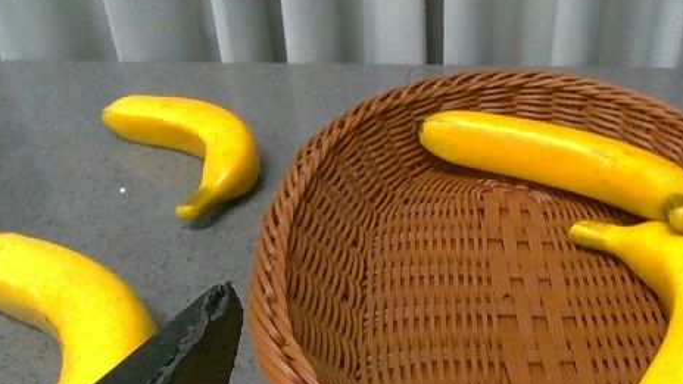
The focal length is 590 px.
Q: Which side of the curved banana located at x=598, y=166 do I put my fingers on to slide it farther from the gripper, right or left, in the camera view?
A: left
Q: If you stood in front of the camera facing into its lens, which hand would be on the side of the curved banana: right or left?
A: left
